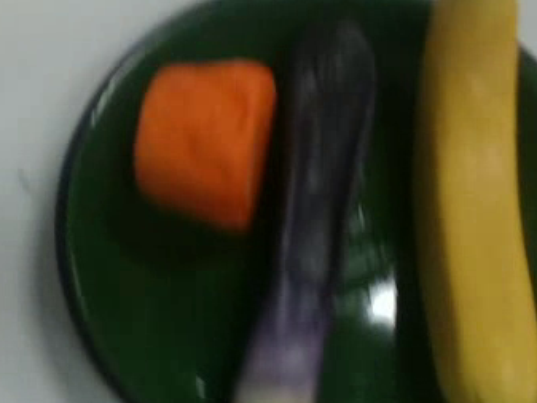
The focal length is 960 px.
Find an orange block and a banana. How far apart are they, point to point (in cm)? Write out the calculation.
Orange block: at (206, 142), depth ≈ 37.1 cm
Banana: at (478, 217), depth ≈ 35.5 cm
Difference in the image plane ≈ 10.3 cm
Depth difference = 37.1 − 35.5 = 1.6 cm
Straight-line distance = √(difference in the image plane² + depth difference²) = √(10.3² + 1.6²) = 10.4 cm
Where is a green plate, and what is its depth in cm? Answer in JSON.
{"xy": [112, 314], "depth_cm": 37.9}
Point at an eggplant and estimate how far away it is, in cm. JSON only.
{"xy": [306, 249], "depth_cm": 35.8}
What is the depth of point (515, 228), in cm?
35.6
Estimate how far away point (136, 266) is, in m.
0.393
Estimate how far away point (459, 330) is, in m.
0.340
